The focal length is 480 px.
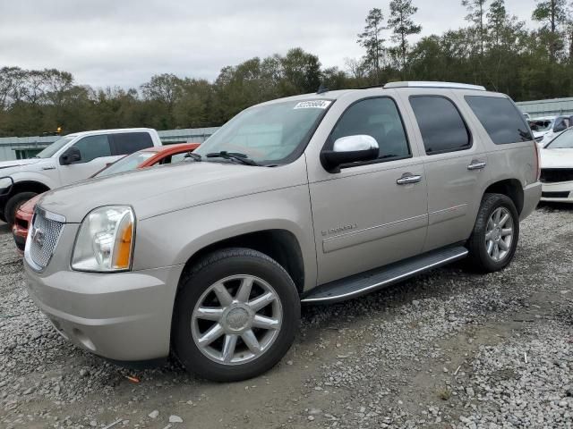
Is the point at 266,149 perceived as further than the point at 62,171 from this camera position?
No

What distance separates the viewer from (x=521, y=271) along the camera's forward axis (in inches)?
192

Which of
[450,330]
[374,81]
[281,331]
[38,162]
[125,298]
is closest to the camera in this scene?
[125,298]

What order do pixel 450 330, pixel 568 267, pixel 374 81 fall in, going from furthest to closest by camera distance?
pixel 374 81 > pixel 568 267 > pixel 450 330

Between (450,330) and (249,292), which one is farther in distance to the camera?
(450,330)

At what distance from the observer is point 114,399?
286cm

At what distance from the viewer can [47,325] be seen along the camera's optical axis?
399cm

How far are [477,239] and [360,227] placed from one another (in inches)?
65.1

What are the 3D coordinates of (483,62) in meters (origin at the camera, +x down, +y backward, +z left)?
(-16.12, -50.66, -20.85)

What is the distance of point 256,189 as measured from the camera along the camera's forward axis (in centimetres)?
300

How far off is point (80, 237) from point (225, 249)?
808mm

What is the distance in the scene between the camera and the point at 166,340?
2662mm

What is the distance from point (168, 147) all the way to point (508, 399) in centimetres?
571

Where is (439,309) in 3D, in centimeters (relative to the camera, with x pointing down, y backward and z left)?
(79, -396, -126)

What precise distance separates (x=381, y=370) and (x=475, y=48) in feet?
184

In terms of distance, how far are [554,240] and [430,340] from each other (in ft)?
11.8

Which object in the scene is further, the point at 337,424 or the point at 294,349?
the point at 294,349

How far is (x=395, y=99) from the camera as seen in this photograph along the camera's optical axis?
3.98 metres

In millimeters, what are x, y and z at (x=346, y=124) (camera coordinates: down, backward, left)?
(-672, -3582, -445)

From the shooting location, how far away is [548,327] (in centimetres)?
353

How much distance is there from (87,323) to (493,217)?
3.82 meters

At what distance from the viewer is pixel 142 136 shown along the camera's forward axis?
10.1 meters

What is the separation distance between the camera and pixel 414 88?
4.19 meters
